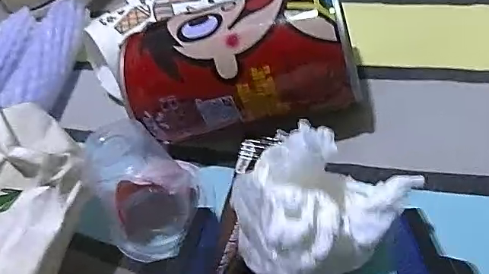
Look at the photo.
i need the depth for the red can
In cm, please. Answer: 17.0
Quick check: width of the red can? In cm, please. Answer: 4.9
